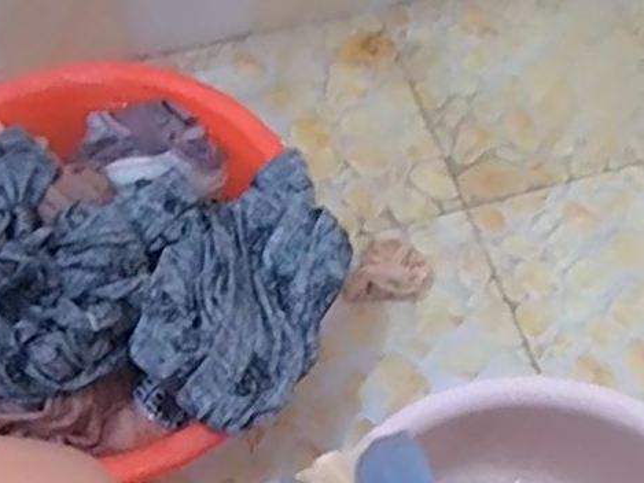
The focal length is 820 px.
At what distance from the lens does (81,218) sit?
65.0cm

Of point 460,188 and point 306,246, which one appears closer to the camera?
point 306,246

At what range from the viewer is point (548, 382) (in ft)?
2.160

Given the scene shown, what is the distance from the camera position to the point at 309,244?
68.3 cm

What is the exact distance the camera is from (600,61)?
0.980 m

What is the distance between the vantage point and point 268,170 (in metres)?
0.729

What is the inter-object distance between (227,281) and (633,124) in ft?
1.792

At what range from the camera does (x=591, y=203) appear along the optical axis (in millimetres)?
901

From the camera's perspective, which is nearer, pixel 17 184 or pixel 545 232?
pixel 17 184

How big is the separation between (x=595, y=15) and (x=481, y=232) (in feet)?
1.094

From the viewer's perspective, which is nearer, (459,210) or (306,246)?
(306,246)

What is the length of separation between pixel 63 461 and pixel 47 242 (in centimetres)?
32.9

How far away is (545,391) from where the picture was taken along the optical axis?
25.54 inches

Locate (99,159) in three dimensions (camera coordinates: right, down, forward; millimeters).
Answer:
(-209, -77, 763)

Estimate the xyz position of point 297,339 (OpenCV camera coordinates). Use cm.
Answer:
(-2.0, 7.9, 66.1)

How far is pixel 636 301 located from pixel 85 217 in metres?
0.553

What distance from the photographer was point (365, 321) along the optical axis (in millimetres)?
822

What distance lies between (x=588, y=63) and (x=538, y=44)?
0.200 ft

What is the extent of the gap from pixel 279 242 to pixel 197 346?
0.409 feet

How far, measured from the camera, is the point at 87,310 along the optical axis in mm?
616

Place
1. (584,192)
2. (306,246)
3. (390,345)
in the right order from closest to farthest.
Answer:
(306,246) < (390,345) < (584,192)

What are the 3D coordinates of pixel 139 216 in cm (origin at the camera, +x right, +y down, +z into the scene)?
(-15.6, -2.2, 69.4)

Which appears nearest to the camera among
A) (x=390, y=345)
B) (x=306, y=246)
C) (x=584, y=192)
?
(x=306, y=246)
